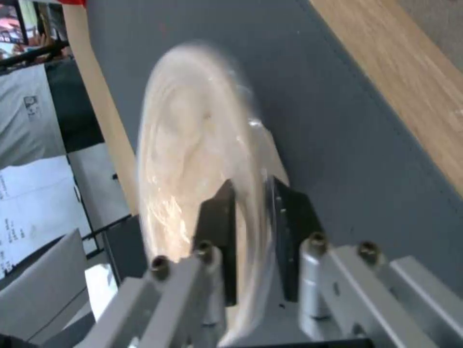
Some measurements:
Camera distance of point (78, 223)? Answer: Roughly 2.559 m.
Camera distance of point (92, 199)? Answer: Roughly 2.895 m.
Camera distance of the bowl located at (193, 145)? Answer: Roughly 0.180 m.
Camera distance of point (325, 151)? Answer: Roughly 0.151 m.
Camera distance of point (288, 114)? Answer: Roughly 0.167 m.
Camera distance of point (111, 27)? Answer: Roughly 0.432 m.
